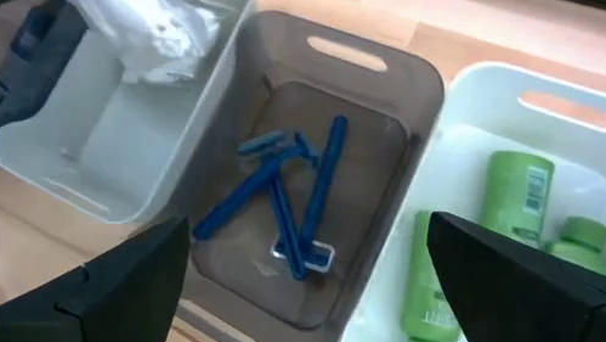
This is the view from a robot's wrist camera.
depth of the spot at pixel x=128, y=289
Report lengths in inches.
2.8in

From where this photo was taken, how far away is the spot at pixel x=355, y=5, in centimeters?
34.3cm

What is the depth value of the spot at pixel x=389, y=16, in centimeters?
33.5cm

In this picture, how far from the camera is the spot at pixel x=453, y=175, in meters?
0.293m

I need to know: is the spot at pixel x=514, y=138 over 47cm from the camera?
no

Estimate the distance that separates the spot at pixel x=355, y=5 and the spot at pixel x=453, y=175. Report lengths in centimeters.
16.7cm

